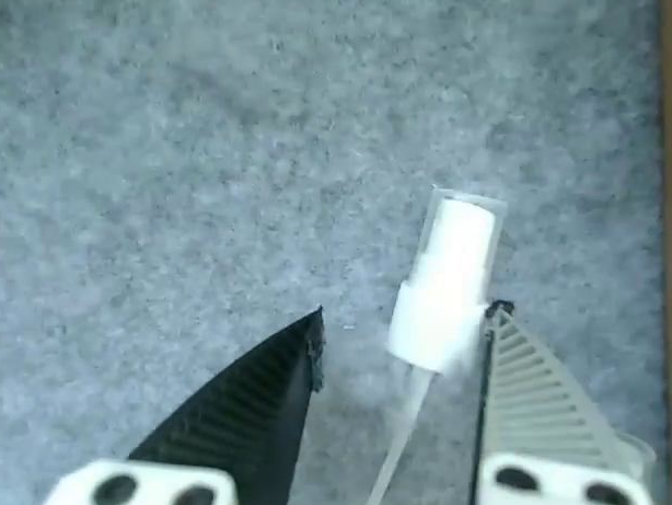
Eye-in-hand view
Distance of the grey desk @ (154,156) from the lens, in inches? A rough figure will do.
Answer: 5
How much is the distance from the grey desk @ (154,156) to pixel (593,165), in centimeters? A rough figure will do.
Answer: 11
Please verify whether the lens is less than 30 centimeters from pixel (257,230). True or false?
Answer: True.
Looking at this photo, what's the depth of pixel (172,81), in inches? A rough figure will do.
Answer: 5
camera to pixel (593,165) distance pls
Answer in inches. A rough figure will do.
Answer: 5
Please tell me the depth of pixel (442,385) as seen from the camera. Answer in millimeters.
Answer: 136
